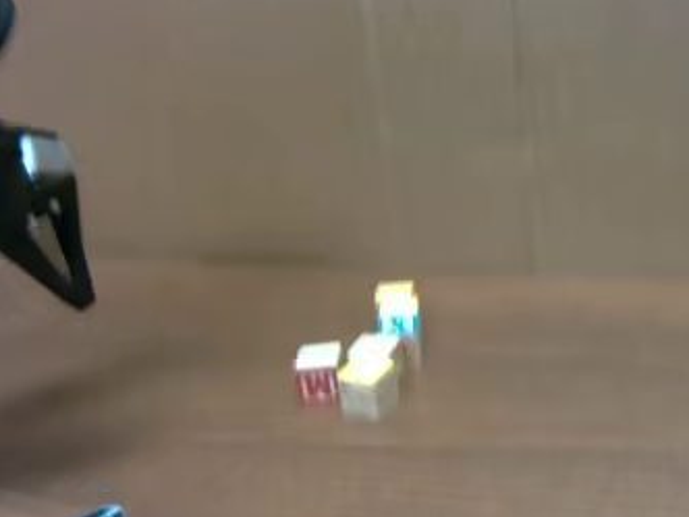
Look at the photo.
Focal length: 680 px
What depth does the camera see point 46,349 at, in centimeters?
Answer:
Approx. 65.7 centimeters
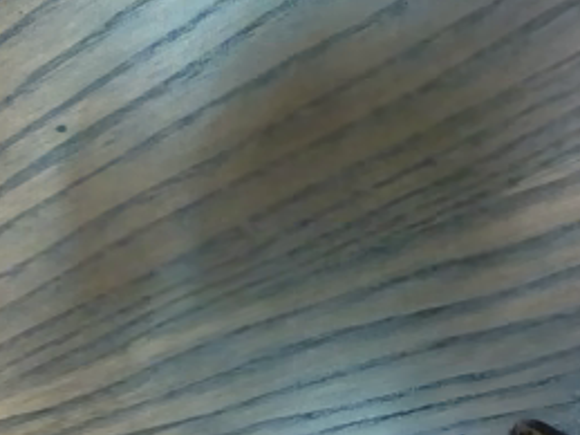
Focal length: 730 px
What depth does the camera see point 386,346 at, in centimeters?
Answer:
Approx. 17.8 centimeters
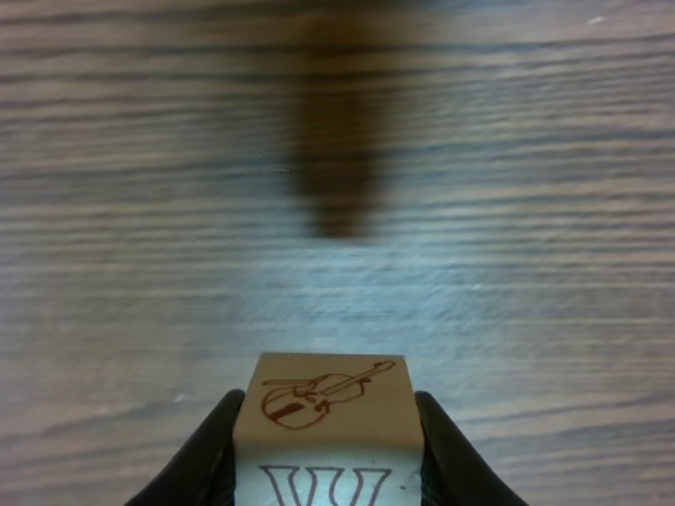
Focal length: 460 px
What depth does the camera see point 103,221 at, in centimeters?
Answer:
Approx. 12.9 centimeters
